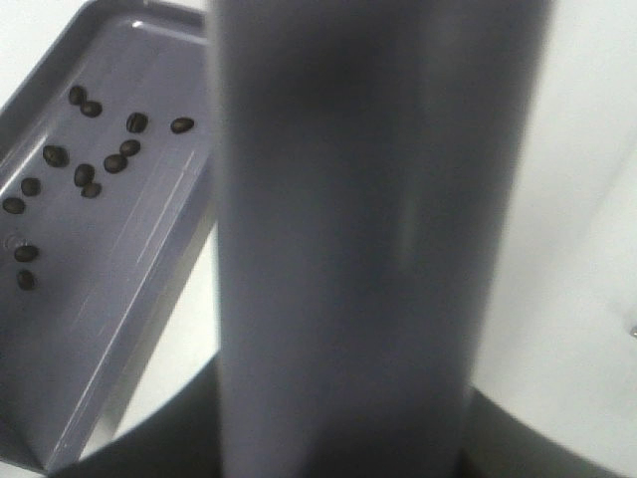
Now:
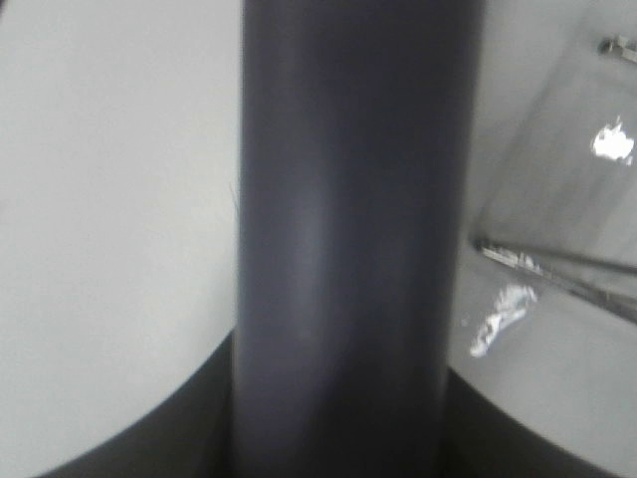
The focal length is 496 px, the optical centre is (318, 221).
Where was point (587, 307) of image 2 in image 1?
out of view
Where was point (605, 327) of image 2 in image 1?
out of view
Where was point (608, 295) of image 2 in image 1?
out of view
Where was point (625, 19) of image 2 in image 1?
out of view
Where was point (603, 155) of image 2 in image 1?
out of view
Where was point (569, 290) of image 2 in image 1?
out of view
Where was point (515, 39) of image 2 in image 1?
out of view
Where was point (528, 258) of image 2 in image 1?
out of view
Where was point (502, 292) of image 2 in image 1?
out of view
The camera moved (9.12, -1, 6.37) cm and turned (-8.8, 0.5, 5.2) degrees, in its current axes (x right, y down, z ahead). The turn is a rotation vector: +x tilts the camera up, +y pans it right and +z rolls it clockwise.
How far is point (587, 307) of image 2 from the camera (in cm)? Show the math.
Same point in image 1: out of view, so can't triangulate
Depth by eye ≈ 18.1 cm
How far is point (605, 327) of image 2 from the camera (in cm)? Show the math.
Same point in image 1: out of view, so can't triangulate
Depth by eye ≈ 18.1 cm
